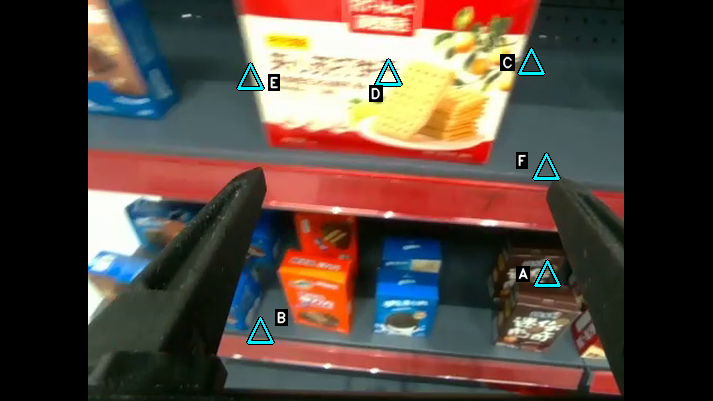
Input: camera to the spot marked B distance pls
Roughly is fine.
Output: Approximately 24in.
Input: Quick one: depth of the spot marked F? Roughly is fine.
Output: Approximately 12in.
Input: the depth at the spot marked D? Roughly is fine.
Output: Approximately 11in.
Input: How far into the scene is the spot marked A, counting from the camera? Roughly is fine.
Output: Approximately 24in.
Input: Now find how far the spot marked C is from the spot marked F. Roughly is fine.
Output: Approximately 9in.
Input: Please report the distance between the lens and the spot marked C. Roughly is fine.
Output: Approximately 18in.
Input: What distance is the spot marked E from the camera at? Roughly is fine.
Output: Approximately 17in.
